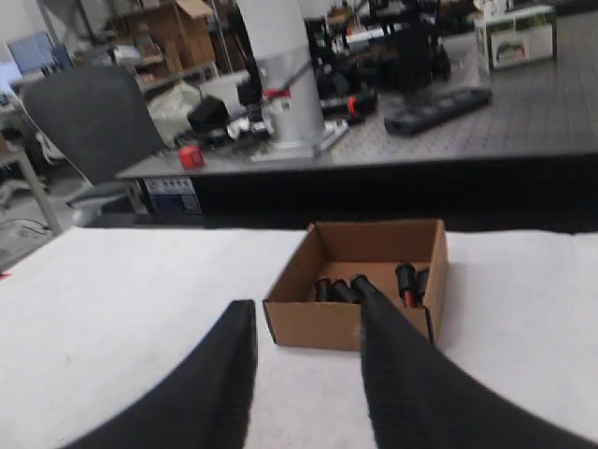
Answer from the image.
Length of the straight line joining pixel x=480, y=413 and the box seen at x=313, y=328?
approx. 0.335 meters

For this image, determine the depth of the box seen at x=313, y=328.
approx. 0.395 meters

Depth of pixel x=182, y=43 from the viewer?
approx. 3.198 meters

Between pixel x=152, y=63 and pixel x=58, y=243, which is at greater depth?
pixel x=152, y=63

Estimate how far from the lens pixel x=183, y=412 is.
approx. 0.071 meters

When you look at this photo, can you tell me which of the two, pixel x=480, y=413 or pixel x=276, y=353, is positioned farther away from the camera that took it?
pixel x=276, y=353

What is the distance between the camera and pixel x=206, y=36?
approx. 3.335 meters

